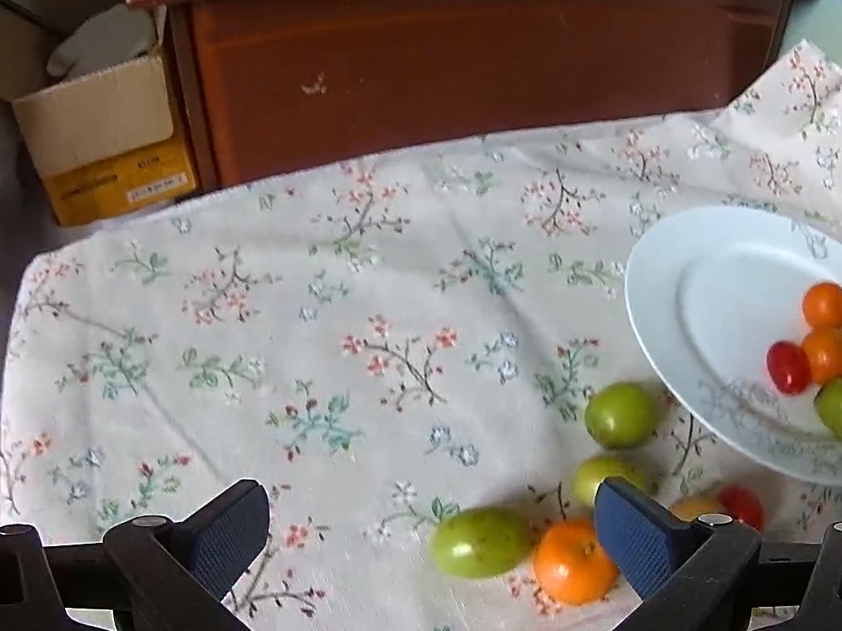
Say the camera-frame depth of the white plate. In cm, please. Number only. 33.6
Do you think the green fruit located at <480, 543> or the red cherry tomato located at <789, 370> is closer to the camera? green fruit
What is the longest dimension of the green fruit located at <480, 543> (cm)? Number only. 3.7
